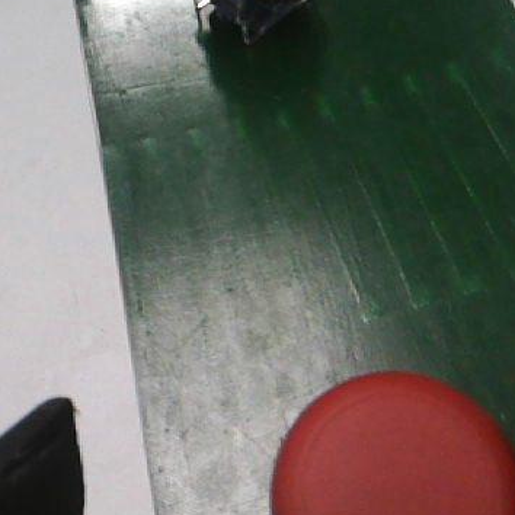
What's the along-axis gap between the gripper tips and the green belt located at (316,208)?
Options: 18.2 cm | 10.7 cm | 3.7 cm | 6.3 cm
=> 10.7 cm
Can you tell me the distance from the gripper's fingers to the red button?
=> 1.6 cm.
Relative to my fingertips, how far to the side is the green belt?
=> 0.2 cm to the right.
